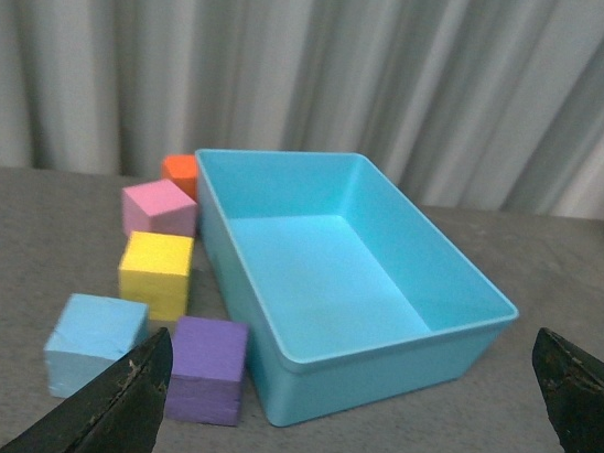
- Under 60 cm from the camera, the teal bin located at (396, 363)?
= Yes
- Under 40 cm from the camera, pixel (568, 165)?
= No
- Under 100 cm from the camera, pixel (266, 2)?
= Yes
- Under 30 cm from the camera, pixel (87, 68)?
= No
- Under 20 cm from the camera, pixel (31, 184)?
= No
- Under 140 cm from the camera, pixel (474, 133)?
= Yes
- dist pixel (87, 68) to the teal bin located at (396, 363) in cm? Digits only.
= 50.1
